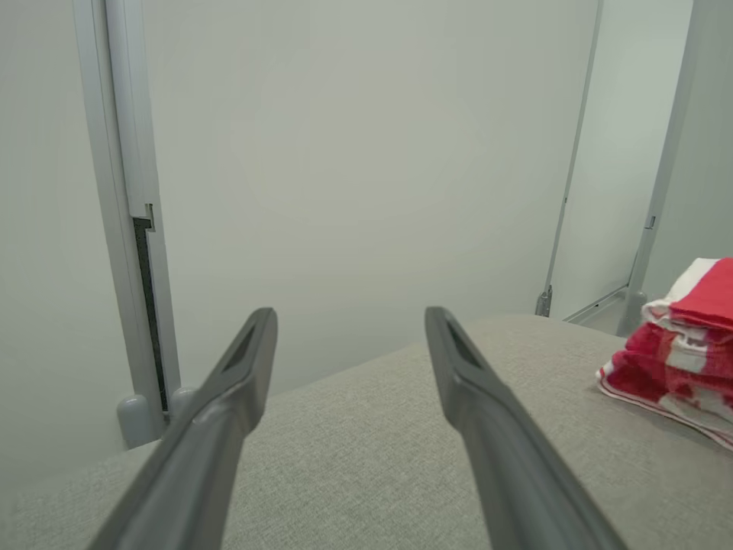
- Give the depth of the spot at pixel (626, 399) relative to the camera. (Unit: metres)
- 0.318 m
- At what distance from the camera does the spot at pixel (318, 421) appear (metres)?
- 0.286 m
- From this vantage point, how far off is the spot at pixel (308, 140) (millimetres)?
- 570 mm
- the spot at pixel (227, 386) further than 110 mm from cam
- No
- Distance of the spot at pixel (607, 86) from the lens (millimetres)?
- 1017 mm
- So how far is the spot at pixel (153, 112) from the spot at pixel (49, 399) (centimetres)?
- 37.8 cm
